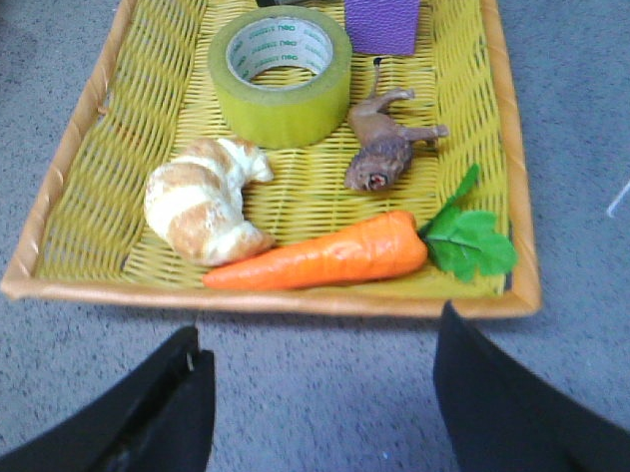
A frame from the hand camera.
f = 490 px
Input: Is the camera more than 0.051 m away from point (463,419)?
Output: Yes.
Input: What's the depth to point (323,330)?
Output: About 0.325 m.
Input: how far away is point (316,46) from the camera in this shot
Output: About 0.394 m.
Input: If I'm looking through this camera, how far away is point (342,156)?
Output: About 0.385 m.
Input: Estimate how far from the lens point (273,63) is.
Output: About 0.425 m.
